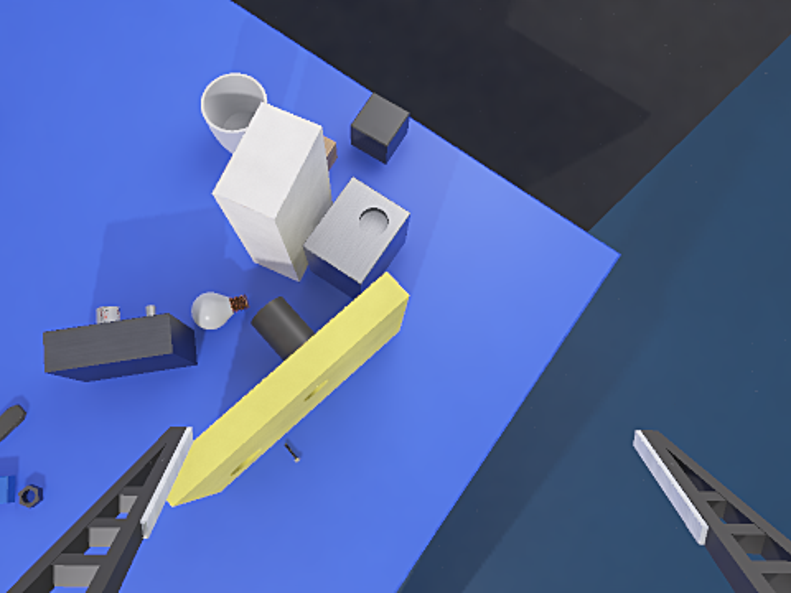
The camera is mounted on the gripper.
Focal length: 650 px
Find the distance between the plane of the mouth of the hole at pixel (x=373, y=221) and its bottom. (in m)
0.008 meters
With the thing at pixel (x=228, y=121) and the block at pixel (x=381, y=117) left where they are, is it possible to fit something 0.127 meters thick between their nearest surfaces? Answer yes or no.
no
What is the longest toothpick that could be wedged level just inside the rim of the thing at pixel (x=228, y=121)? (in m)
0.052 meters
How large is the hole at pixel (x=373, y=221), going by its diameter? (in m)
0.024 meters
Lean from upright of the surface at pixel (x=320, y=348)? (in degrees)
90 degrees
